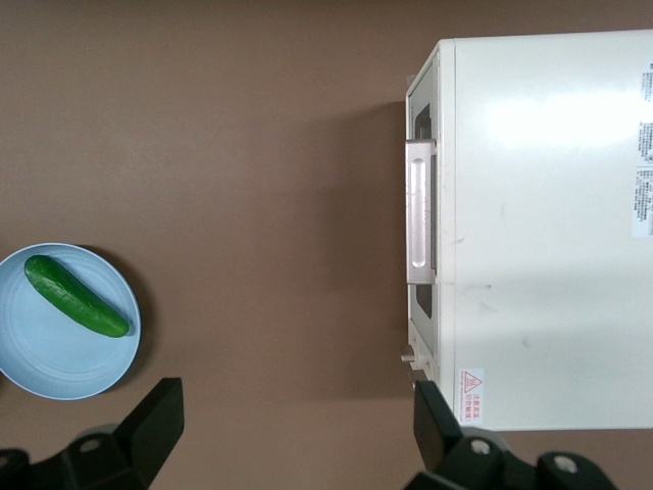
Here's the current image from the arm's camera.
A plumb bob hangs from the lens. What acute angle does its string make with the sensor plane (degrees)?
85 degrees
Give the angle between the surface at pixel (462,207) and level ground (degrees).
3 degrees
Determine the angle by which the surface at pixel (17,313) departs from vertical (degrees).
73 degrees
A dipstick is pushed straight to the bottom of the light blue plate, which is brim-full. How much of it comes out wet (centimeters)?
2.1 cm
